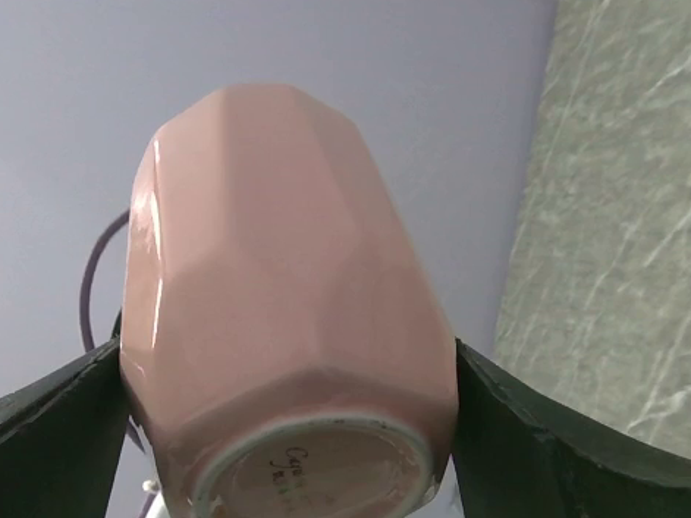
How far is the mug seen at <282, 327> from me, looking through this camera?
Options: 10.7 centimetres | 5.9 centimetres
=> 10.7 centimetres
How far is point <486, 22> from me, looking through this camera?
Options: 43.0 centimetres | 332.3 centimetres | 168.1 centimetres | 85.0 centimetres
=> 85.0 centimetres
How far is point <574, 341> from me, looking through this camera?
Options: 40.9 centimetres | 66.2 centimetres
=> 66.2 centimetres
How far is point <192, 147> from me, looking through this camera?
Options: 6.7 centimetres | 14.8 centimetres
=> 14.8 centimetres
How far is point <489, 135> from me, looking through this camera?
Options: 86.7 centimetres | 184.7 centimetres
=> 86.7 centimetres
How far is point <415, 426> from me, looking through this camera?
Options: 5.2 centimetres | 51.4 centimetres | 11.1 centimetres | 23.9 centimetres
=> 11.1 centimetres
